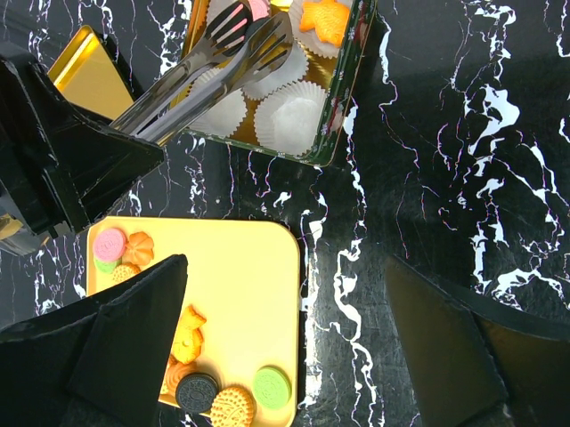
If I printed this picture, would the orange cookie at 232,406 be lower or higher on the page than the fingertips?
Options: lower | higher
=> lower
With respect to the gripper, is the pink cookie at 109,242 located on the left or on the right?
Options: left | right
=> left
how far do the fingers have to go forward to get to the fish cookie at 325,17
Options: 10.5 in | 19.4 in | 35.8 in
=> 10.5 in
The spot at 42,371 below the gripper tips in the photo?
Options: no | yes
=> yes
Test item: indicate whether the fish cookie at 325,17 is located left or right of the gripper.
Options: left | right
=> right
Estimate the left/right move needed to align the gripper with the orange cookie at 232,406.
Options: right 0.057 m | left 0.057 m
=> left 0.057 m
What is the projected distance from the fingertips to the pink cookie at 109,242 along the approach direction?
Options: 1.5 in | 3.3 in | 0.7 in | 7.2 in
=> 7.2 in
